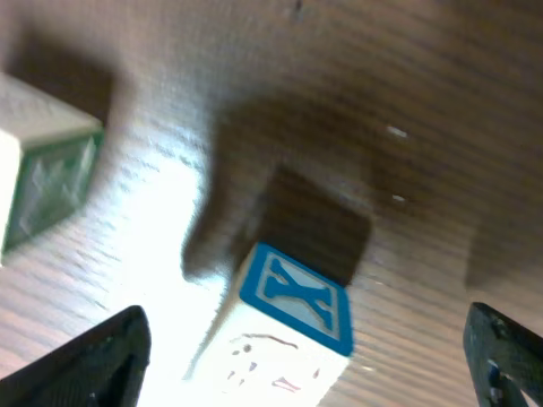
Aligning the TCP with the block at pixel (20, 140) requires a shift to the left.
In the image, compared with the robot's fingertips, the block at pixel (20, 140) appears higher.
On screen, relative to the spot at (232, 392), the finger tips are higher.
